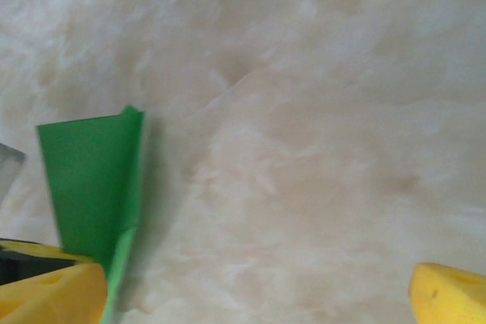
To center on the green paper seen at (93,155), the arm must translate left.
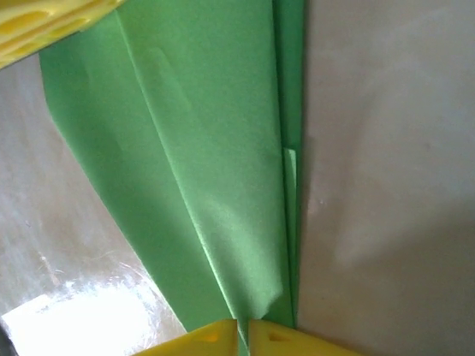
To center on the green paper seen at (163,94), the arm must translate left.
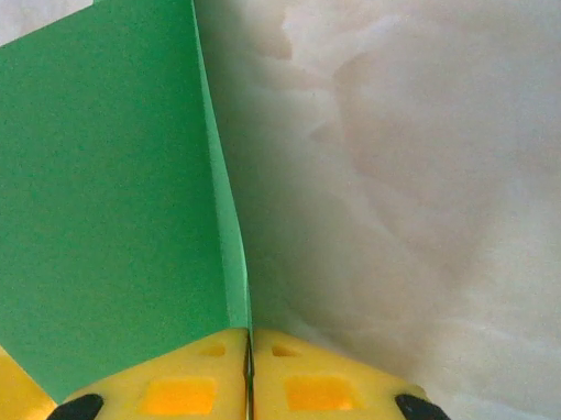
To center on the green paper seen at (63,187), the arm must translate left.
